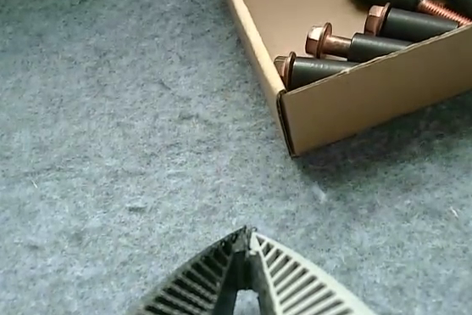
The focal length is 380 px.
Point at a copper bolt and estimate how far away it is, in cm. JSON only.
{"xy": [321, 44], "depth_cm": 19.5}
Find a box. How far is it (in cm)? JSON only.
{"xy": [275, 10], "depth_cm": 23.0}
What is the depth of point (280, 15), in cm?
22.8
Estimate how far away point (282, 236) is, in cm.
17.4
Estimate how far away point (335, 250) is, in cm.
16.7
